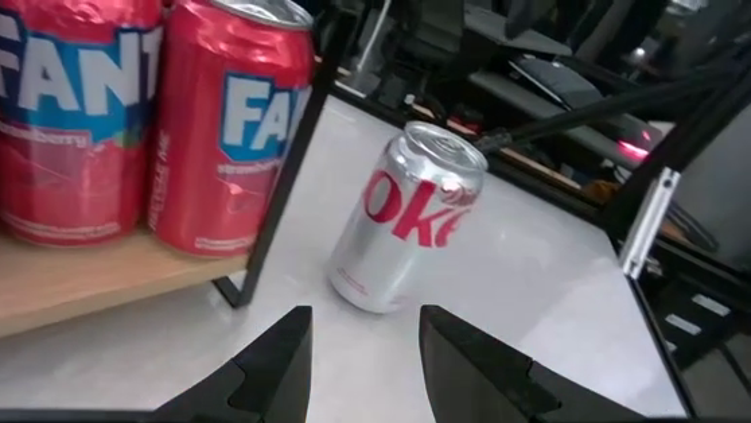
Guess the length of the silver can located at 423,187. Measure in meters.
0.130
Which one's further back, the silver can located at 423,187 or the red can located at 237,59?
silver can
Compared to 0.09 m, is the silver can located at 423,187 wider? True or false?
false
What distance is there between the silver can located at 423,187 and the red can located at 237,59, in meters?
0.130
